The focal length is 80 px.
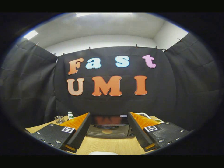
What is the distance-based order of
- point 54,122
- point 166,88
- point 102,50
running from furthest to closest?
point 102,50 → point 166,88 → point 54,122

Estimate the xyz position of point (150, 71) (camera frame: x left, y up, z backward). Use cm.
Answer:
(-51.9, 19.9, -91.6)

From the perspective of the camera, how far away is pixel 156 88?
0.873 metres

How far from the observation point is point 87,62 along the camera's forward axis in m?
1.012

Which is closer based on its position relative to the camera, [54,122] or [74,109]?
[54,122]

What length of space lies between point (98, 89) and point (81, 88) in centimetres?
24.7

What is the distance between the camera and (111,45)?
1529 mm

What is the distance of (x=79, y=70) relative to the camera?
1.010 metres

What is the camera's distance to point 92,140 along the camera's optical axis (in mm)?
337

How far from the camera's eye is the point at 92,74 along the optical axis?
976 millimetres

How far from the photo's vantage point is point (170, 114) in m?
0.776

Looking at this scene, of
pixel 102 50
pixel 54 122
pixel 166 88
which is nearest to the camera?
pixel 54 122

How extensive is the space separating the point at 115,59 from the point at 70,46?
4.861ft

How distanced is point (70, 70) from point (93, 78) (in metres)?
0.441

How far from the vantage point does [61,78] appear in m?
1.002

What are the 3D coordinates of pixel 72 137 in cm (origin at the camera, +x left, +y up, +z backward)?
(4.3, -6.7, -5.6)

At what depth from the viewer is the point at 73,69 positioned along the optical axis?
1.024 m

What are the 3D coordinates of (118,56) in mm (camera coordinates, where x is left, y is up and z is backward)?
(-90, 433, -987)

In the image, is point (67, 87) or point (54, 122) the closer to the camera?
point (54, 122)

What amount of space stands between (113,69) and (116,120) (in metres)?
0.694

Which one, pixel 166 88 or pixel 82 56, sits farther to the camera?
pixel 82 56

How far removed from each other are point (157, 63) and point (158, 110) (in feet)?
2.437

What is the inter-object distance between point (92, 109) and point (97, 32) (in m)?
2.087
